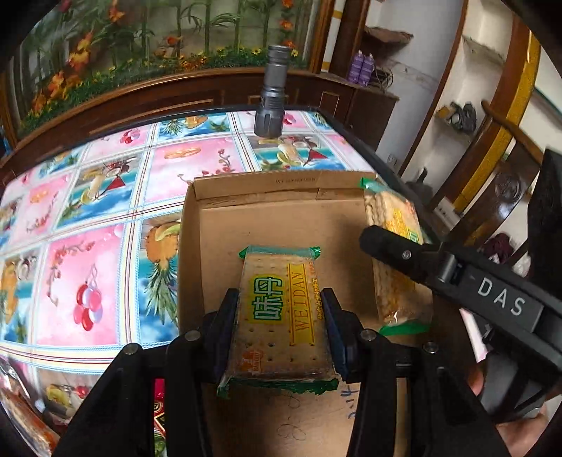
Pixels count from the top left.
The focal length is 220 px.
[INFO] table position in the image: <105, 197>
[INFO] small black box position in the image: not found
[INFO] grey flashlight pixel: <270, 95>
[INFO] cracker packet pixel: <281, 313>
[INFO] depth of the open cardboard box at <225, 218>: 8.1 inches
